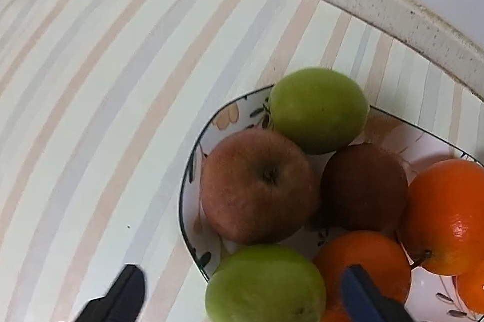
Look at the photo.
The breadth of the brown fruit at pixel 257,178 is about 6.0 cm.
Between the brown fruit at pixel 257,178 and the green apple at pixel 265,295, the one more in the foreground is the green apple.
